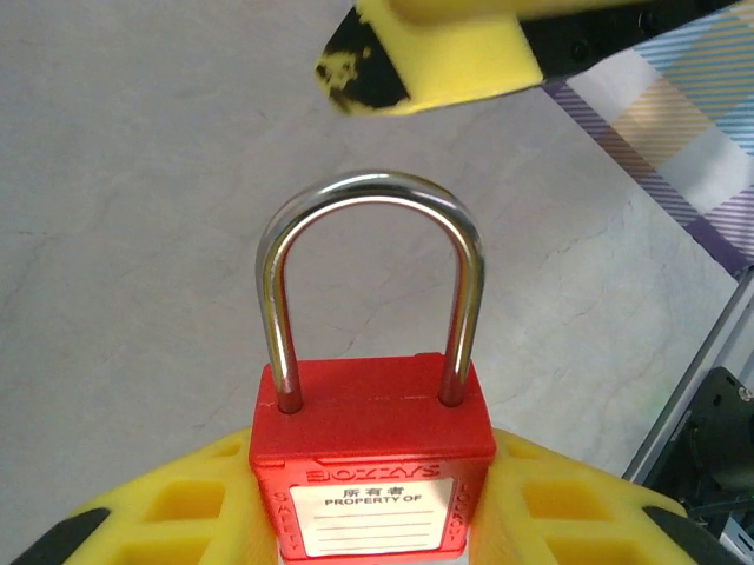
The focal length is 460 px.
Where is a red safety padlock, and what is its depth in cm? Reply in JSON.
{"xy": [370, 470], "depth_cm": 7.3}
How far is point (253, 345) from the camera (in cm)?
35.0
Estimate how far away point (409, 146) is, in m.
0.491
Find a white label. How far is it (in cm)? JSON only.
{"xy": [351, 518], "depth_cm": 8.0}
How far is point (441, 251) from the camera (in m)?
0.443
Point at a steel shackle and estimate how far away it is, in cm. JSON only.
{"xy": [370, 187], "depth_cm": 5.9}
